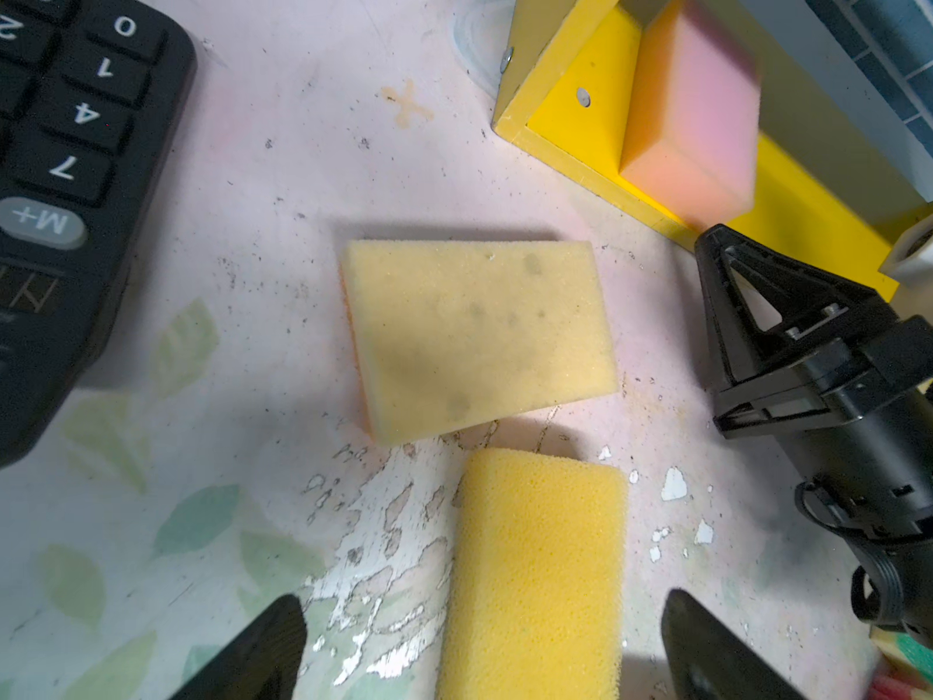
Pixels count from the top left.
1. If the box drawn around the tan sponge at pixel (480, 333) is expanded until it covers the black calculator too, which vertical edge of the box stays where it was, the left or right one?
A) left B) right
B
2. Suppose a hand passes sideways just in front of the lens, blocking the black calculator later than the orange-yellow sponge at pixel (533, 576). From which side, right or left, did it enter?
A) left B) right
B
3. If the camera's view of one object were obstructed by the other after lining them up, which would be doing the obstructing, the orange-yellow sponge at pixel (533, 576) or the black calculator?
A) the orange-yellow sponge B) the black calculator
B
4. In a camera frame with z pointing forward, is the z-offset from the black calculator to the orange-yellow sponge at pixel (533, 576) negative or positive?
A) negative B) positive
B
